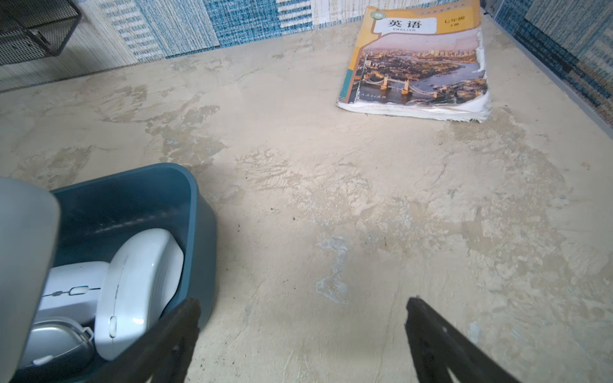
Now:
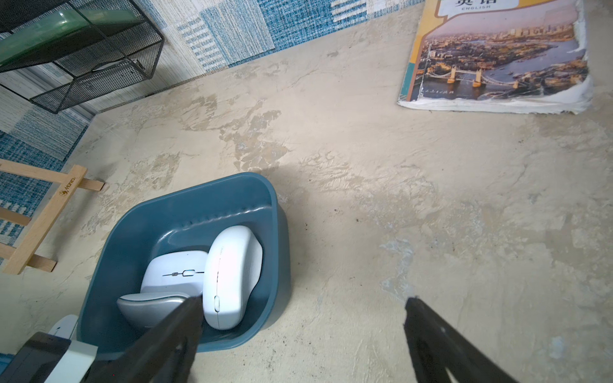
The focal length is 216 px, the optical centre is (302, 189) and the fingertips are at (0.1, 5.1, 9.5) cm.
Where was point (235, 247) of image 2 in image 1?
[145, 254]
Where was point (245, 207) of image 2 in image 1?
[166, 207]
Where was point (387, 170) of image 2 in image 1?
[325, 168]
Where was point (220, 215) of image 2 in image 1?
[134, 218]
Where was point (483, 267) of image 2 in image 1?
[411, 260]
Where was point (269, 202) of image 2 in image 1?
[190, 197]
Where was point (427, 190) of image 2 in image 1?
[362, 187]
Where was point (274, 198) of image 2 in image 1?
[195, 192]
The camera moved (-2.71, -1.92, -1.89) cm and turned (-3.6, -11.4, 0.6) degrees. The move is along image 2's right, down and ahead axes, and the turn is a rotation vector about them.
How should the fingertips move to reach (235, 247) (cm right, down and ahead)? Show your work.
Match in image 1: (145, 254)
Lens distortion: small
Corrected for the turn = (145, 254) rotated by (3.6, 11.4, -0.6) degrees = (205, 234)
Shift in x = 205 - 235 = -30 px
Pixels from centre = 205 - 302 = -97 px
Depth = (focal length × move right - pixels from centre × move ahead) / shift = (216 × (-2.71) - (-97) × (-1.89)) / (-30) = (-585.36 - 183.33) / (-30) = -768.69 / (-30) = 25.6 cm
Right of the camera ≈ -8.0 cm
Down from the camera ≈ 6.4 cm
Offset = (right, down, depth) - fingertips = (-8.0, 6.4, 25.6) - (0.1, 5.1, 9.5) = (-8.1, 1.3, 16.1) cm
Between the fingers? no
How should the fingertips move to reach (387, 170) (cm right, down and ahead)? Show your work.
Match in image 1: (325, 168)
Lens distortion: small
Corrected for the turn = (325, 168) rotated by (3.6, 11.4, -0.6) degrees = (370, 152)
Shift in y = 152 - 170 = -18 px
Pixels from centre = 152 - 189 = -37 px
Depth = (focal length × move down - pixels from centre × move ahead) / shift = (216 × (-1.92) - (-37) × (-1.89)) / (-18) = (-414.72 - 69.93) / (-18) = -484.65 / (-18) = 26.9 cm
Right of the camera ≈ 10.6 cm
Down from the camera ≈ -2.2 cm
Offset = (right, down, depth) - fingertips = (10.6, -2.2, 26.9) - (0.1, 5.1, 9.5) = (10.5, -7.3, 17.4) cm
Between the fingers? no
